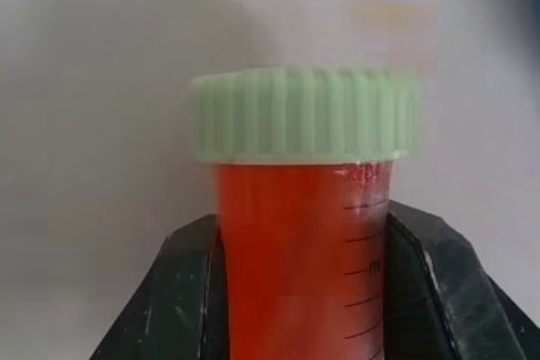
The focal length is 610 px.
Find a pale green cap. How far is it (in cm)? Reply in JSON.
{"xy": [270, 113], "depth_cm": 8.1}
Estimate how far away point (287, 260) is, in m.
0.084
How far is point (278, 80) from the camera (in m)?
0.081
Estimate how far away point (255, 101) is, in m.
0.082
